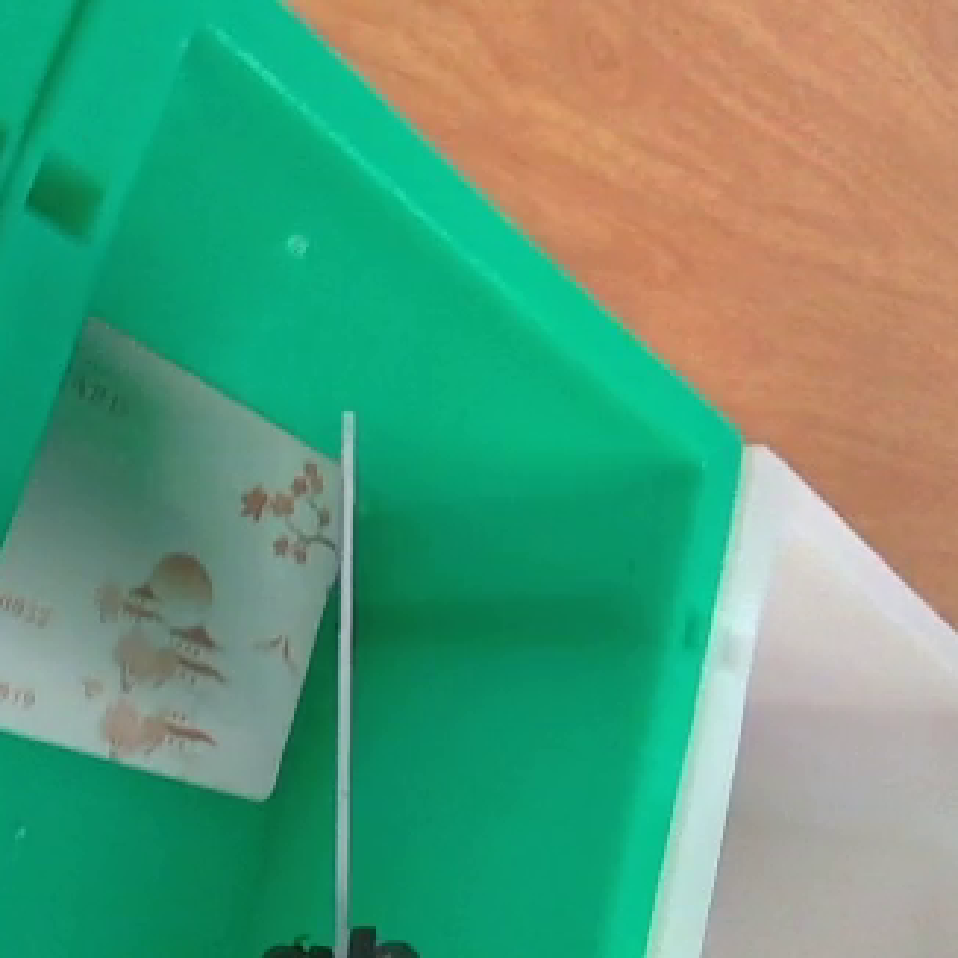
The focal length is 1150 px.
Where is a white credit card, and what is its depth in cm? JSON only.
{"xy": [154, 603], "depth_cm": 18.7}
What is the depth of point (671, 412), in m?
0.168
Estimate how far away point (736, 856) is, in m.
0.274
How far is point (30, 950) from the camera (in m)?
0.182
